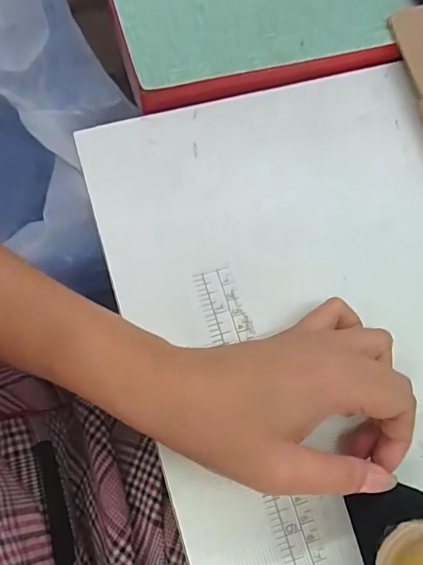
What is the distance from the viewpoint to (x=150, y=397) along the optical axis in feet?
0.674

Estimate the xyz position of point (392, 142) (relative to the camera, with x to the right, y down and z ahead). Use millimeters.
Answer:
(118, -89, 314)

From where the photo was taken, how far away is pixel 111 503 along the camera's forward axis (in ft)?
0.955

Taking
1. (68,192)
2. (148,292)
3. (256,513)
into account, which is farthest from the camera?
(68,192)

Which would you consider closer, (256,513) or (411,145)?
(256,513)

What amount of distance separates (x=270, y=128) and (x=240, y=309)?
121mm

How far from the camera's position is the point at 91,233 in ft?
1.517

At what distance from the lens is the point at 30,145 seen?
888 mm

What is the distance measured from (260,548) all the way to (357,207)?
20.5cm

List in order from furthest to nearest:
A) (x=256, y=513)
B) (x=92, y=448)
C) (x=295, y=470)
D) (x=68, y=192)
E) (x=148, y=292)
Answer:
1. (x=68, y=192)
2. (x=92, y=448)
3. (x=148, y=292)
4. (x=256, y=513)
5. (x=295, y=470)

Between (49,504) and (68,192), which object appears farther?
(68,192)

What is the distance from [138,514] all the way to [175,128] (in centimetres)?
25.2

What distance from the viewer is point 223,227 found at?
0.971ft

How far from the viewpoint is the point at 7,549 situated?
213 mm

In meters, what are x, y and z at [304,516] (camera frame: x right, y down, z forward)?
(0.049, 0.124, 0.233)

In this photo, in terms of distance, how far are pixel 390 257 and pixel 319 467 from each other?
0.143 metres

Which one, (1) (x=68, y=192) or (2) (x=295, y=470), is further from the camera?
(1) (x=68, y=192)

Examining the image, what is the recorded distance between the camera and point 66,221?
0.472 meters

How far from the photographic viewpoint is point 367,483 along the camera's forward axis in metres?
0.210

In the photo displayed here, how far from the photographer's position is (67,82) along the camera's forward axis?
0.566m

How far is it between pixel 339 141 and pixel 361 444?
188mm

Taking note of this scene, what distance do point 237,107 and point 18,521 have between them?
27.4 centimetres

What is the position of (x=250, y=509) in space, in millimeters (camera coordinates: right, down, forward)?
(20, 118, 231)
